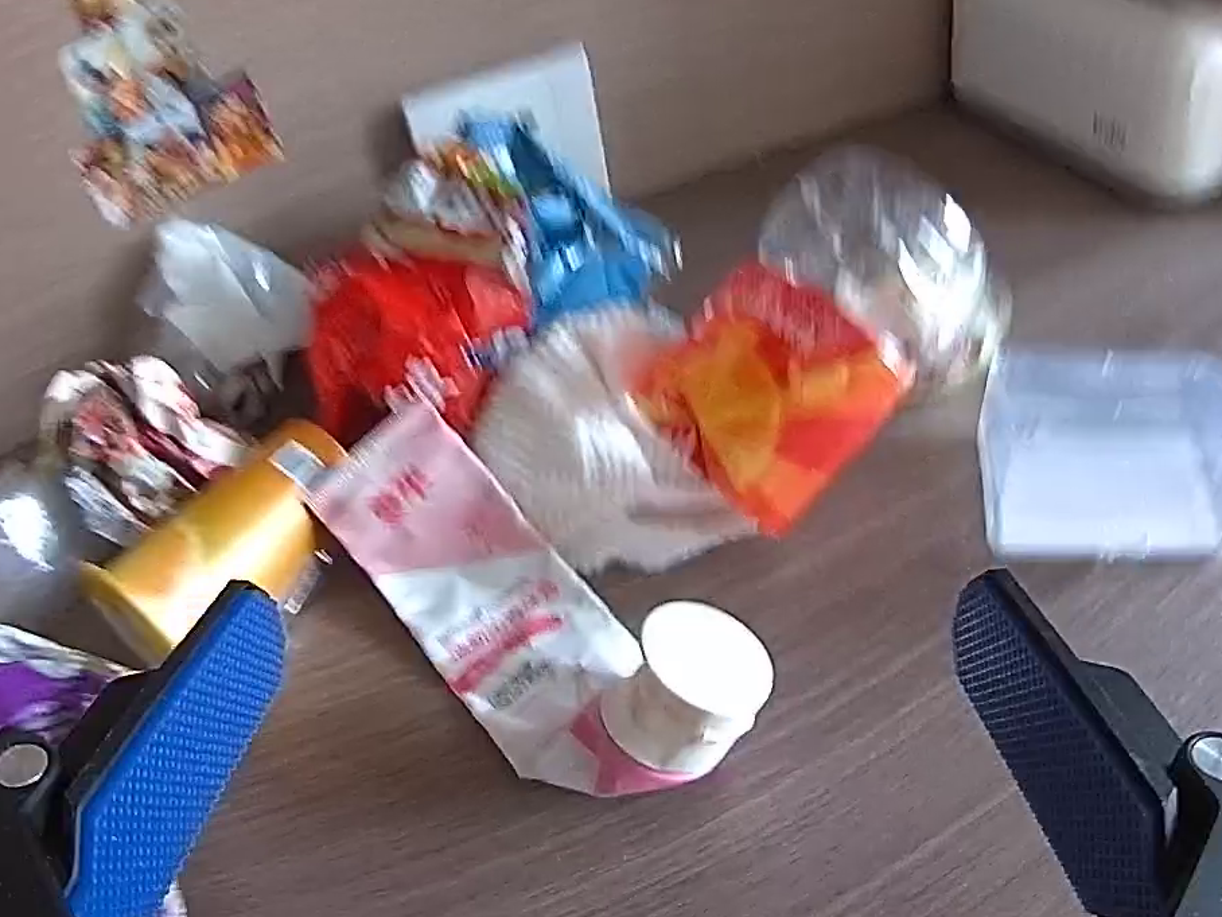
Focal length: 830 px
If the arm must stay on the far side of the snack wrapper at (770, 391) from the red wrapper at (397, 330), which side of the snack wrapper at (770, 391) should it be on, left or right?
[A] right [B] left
[A]

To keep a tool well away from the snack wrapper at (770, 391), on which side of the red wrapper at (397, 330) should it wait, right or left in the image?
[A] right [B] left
[B]

